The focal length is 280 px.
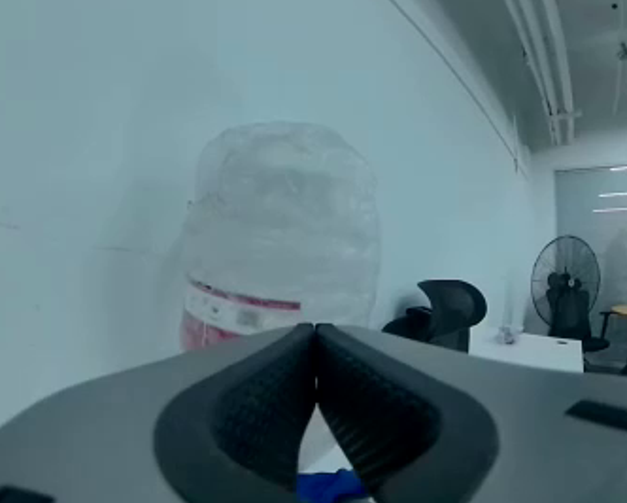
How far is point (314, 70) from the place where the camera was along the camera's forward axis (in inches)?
22.55

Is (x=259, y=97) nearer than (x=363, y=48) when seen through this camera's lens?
Yes

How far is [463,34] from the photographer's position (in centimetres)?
133.5

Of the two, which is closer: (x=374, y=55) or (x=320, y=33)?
(x=320, y=33)

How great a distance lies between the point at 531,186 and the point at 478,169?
243.0 centimetres

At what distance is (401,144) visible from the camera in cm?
84.4

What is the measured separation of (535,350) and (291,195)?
5.321ft

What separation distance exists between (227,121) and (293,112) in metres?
0.161

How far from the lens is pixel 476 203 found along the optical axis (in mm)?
1417

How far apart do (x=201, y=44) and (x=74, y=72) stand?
0.723 feet

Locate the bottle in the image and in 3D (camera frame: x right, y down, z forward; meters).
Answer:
(280, 239), at (-0.033, -0.012, 0.281)

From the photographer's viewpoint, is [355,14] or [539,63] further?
[539,63]

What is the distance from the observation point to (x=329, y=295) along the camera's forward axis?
311 mm

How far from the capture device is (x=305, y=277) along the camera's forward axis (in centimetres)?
29.4

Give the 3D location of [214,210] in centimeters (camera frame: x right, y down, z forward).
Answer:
(-10.1, -3.9, 28.0)

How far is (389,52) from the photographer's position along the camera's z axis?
78.0cm

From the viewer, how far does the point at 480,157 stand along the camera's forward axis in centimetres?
145.8

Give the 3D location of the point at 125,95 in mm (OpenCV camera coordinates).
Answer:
(-286, -221, 335)
